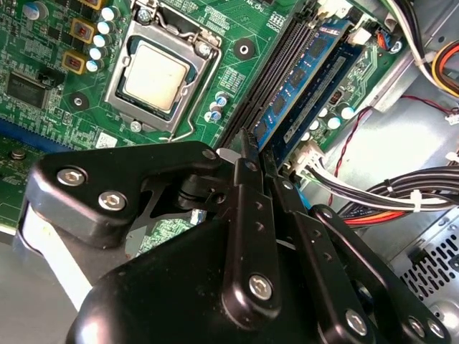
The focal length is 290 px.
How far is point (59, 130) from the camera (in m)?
0.183
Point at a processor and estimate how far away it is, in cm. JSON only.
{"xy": [155, 75], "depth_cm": 16.1}
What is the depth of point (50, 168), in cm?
7.5
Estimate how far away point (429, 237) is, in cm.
25.2
